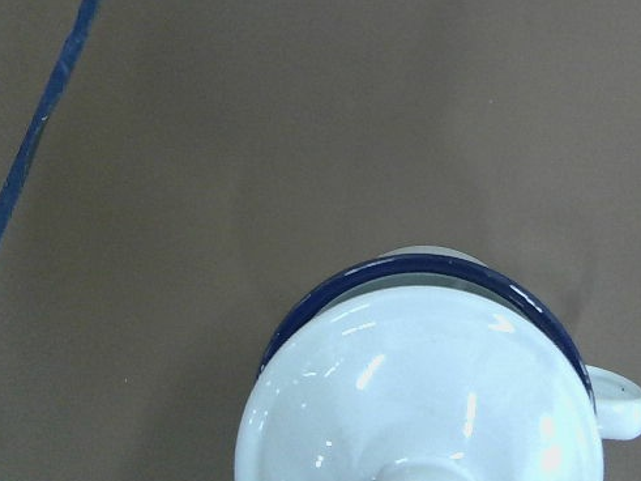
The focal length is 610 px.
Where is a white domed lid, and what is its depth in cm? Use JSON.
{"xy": [419, 377], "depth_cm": 14.5}
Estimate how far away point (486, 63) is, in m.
0.282
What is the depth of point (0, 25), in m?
0.304
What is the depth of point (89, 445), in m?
0.306
